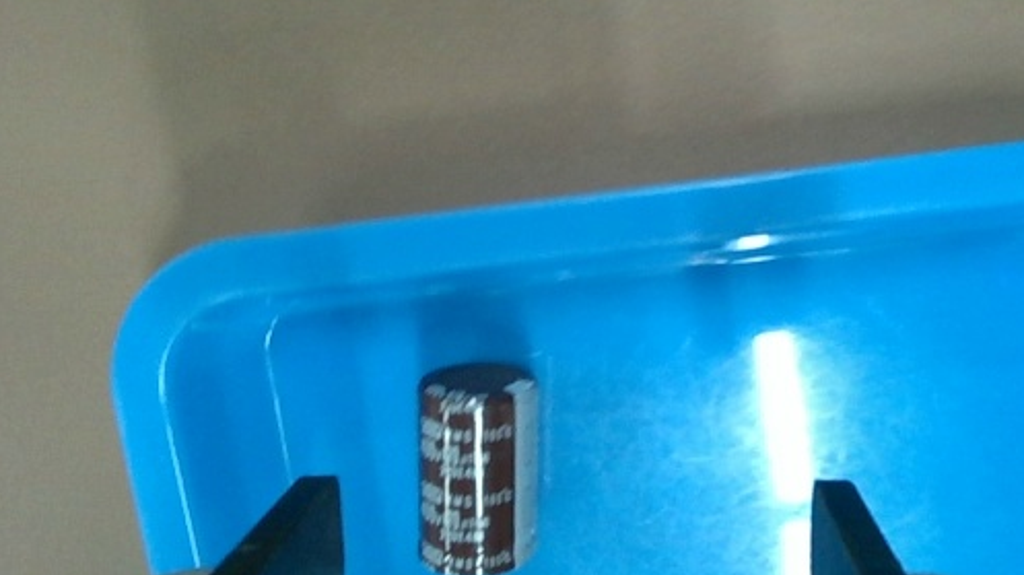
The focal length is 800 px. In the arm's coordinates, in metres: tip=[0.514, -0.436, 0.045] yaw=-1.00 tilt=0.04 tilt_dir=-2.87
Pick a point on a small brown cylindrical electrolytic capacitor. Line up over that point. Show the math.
Small brown cylindrical electrolytic capacitor: at (481, 407)
Where the gripper would land: (591, 424)
Offset right in the image ~ -0.024 m
Offset up in the image ~ 0.016 m
Image right, in the arm's axes = (cos(yaw), sin(yaw)) = (cos(-1.00), sin(-1.00)) = (0.540, -0.841)
Image up, in the arm's axes = (-sin(yaw), cos(yaw)) = (0.841, 0.540)
Move = offset right * image right + offset up * image up = -0.024 * (0.540, -0.841) + 0.016 * (0.841, 0.540) = (0.000, 0.029) m
New position = tip + move = (0.514, -0.436) + (0.000, 0.029) = (0.514, -0.407) m
Distance to move = sqrt(0.000**2 + 0.029**2) = 0.029 m
Lined up to begin with (within 0.02 m)? 0.029 >= 0.02, so no
